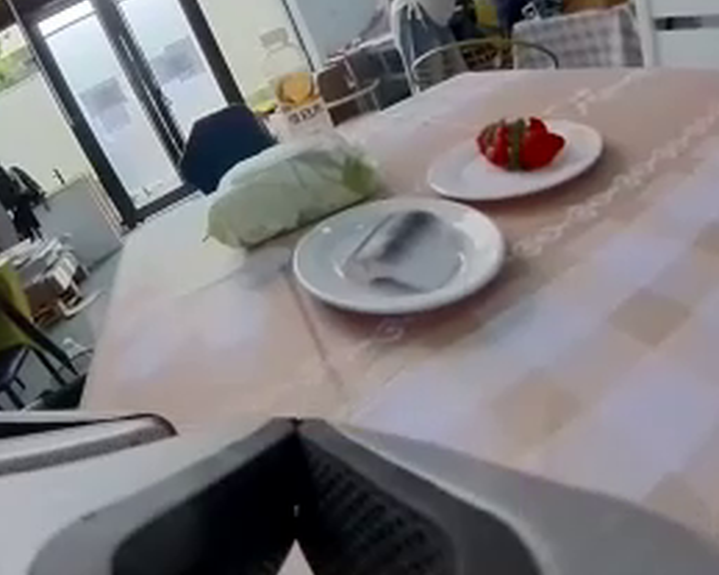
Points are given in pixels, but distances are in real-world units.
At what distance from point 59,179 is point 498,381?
431.4cm

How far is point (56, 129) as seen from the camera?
3080mm

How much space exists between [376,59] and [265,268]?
11.448 feet

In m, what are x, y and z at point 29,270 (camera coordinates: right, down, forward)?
(-2.256, -0.033, 2.385)

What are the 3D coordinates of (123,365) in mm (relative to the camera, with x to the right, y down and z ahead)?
(-183, 67, 303)

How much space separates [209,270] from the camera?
0.396 m

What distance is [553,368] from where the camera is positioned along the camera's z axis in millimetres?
184

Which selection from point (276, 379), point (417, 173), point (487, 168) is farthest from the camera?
point (417, 173)

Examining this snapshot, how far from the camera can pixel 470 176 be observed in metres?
0.359

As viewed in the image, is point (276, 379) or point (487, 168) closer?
point (276, 379)

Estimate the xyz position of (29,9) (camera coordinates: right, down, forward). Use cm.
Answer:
(-294.6, -240.6, 252.8)

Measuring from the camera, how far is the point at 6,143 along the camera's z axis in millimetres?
2915

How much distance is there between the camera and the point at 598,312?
198 mm

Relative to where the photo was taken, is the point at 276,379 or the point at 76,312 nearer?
the point at 276,379

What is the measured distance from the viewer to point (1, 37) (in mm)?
2522

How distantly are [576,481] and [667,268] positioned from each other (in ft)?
0.414

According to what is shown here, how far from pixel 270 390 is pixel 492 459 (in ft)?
0.410

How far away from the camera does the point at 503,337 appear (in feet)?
0.687

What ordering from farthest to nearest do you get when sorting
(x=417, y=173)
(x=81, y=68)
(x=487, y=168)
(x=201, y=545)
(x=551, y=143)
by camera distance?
(x=81, y=68) > (x=417, y=173) > (x=487, y=168) > (x=551, y=143) > (x=201, y=545)

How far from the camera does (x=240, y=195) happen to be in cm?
37.5

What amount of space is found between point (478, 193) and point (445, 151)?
5.47 inches

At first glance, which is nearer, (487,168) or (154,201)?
(487,168)

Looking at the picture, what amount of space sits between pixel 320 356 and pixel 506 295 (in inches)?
4.32
